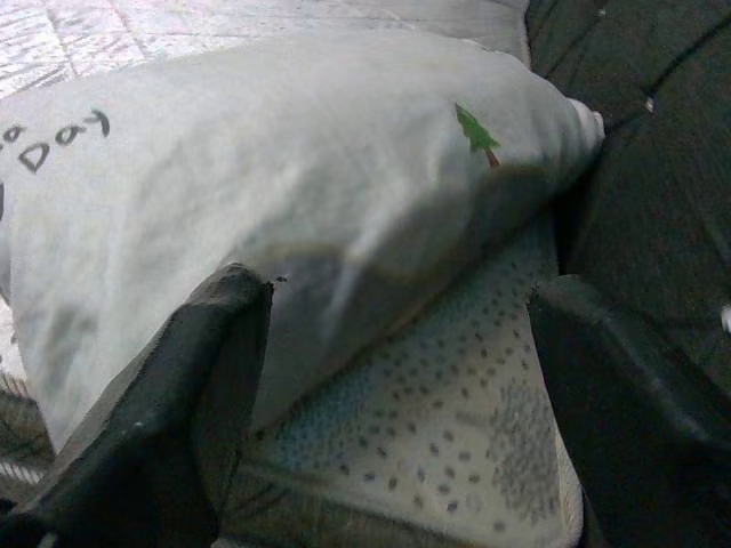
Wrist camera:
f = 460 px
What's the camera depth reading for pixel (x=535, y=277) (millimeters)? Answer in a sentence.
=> The depth is 465 mm.
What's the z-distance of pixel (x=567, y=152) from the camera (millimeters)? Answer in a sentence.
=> The depth is 446 mm.
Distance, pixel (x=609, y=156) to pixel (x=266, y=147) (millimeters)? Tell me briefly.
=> Approximately 349 mm.
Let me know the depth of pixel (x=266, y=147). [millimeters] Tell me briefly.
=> 278 mm from the camera.
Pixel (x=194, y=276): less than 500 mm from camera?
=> Yes.
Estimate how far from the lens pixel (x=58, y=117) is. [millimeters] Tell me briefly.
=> 295 mm, roughly.
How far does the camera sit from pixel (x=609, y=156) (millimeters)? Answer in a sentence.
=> It's 456 mm away.
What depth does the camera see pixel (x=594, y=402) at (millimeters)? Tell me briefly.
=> 75 mm.
